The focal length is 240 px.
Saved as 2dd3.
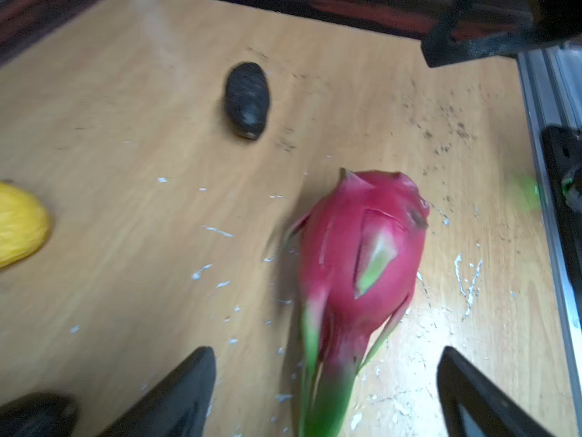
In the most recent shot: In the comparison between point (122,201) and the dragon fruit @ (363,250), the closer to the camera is the dragon fruit @ (363,250).
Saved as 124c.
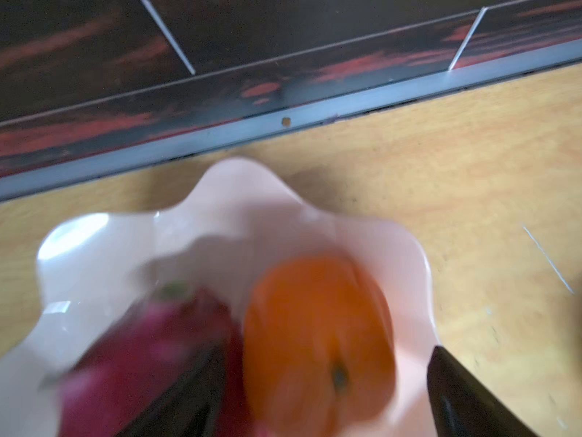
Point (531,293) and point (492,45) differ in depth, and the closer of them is point (531,293).
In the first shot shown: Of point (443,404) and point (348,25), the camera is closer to point (443,404).
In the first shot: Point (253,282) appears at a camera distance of twenty-one centimetres.
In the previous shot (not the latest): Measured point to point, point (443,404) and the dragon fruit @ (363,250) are eight centimetres apart.
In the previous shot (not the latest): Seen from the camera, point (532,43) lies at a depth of twelve centimetres.
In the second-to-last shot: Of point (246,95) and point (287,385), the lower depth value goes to point (287,385).
